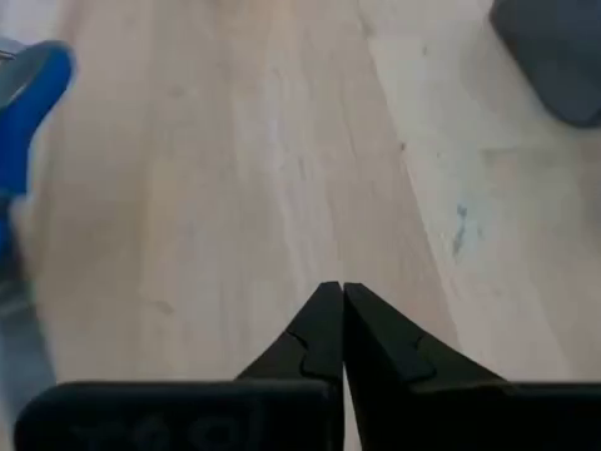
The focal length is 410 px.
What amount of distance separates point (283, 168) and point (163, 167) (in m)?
0.058

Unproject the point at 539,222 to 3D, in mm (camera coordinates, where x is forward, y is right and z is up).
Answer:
(199, 118, 2)

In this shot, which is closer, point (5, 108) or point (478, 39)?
point (5, 108)

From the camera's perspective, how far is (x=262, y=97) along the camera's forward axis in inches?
8.75

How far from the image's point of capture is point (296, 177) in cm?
20.1

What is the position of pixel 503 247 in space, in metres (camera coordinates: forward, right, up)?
(0.192, 0.096, -0.010)

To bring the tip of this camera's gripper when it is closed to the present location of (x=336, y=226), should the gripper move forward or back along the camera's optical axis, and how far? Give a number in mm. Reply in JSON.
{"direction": "forward", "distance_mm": 82}

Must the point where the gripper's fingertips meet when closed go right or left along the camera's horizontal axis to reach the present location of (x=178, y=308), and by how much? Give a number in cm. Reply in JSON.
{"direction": "left", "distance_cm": 6.1}

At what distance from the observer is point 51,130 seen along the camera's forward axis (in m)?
0.203

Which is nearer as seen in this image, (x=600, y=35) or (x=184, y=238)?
(x=184, y=238)

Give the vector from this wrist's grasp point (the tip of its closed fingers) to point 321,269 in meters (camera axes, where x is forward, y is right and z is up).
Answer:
(0.072, -0.001, -0.001)

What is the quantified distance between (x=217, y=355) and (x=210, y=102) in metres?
0.131

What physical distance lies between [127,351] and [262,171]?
0.100m

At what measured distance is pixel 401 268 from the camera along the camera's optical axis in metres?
0.184

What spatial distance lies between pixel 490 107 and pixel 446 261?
103mm

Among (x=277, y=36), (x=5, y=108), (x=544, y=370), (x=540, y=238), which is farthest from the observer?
(x=277, y=36)

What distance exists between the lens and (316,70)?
23.3 cm

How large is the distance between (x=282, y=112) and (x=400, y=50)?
0.286 ft

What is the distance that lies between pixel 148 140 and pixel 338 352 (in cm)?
17.2

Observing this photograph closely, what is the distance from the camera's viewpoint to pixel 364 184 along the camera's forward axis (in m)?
0.202

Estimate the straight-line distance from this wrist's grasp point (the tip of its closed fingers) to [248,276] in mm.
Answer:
76

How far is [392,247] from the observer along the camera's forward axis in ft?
0.617

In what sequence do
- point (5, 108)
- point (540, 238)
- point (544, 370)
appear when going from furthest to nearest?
point (540, 238) > point (544, 370) > point (5, 108)

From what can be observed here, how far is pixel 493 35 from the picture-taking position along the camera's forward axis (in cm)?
25.8

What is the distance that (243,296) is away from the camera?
0.173 meters

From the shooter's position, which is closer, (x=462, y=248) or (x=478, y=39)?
(x=462, y=248)

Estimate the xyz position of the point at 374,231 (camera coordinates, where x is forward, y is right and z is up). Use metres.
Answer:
(0.191, 0.035, -0.003)
